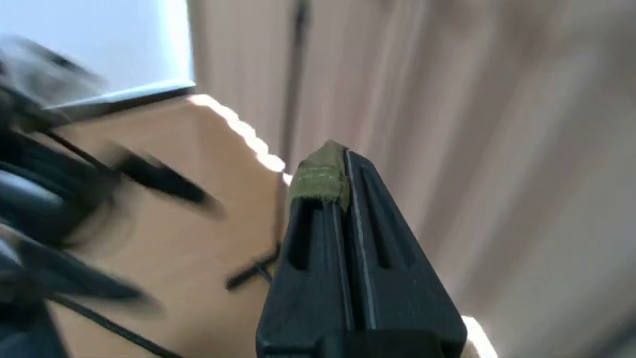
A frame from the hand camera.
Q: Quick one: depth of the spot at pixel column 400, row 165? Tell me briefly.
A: Depth: 96.2 centimeters.
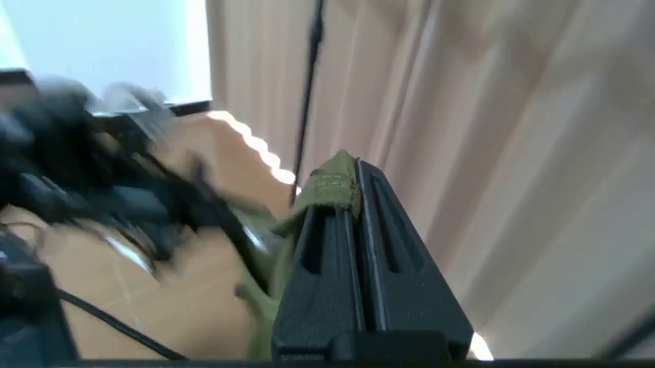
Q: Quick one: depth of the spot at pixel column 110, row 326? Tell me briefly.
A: Depth: 86.1 centimeters.
